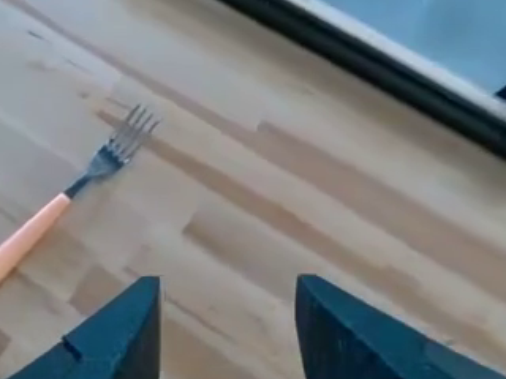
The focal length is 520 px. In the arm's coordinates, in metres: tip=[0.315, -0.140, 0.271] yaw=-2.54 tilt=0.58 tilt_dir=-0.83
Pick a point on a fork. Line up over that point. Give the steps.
Fork: pixel (125, 141)
Spot straight below the gripper: (236, 313)
Error right in the picture ≈ -0.086 m
Error up in the picture ≈ 0.137 m
Picture right, in the arm's axes = (cos(yaw), sin(yaw)) = (cos(-2.54), sin(-2.54)) = (-0.824, -0.566)
Picture up, in the arm's axes = (-sin(yaw), cos(yaw)) = (0.566, -0.824)
Move = error right * picture right + error up * picture up = -0.086 * (-0.824, -0.566) + 0.137 * (0.566, -0.824) = (0.148, -0.064) m
New position = tip + move = (0.315, -0.140) + (0.148, -0.064) = (0.463, -0.204) m
Distance to move = sqrt(0.148^2 + (-0.064)^2) = 0.161 m
Lined up before moving (within 0.02 m)? 0.161 >= 0.02, so no
